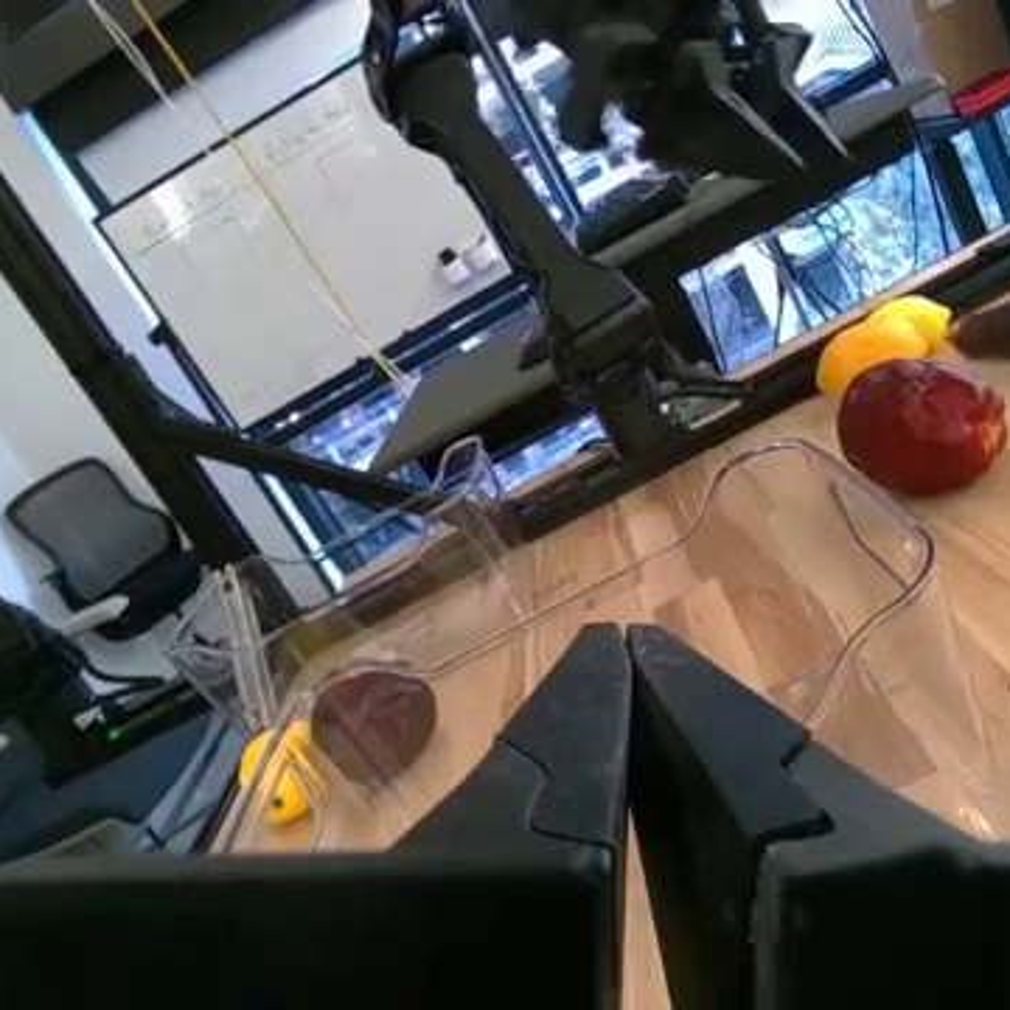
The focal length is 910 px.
1. Vertically in the image, from the dark red round fruit near (374, 716) to the bright red round fruit near (921, 416): up or down?
Up.
2. Robot gripper fingers open to 30 mm: is the dark red round fruit near (374, 716) too wide to fit between them? Yes or no?
Yes.
3. Is a gripper opening of 36 mm wide enough to fit around the bright red round fruit near (921, 416)? Yes or no?
No.
4. Imagine someone sliding the dark red round fruit near (374, 716) over to the bright red round fruit near (921, 416). Right or left, in the image?
Right.
